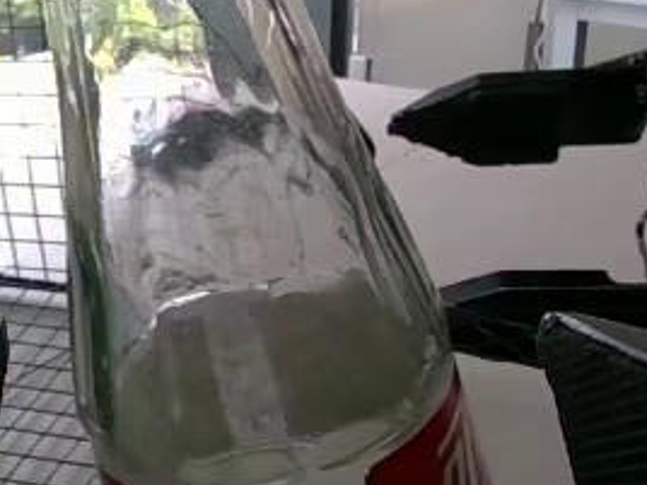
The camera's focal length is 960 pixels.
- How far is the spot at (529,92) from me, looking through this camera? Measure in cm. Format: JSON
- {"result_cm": 28.7}
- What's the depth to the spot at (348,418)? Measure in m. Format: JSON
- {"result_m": 0.112}
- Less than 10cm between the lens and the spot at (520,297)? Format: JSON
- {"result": false}
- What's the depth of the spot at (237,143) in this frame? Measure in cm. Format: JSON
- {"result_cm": 11.0}
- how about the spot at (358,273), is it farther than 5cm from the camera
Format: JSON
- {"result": true}
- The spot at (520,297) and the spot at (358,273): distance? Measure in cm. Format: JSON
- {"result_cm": 11.7}
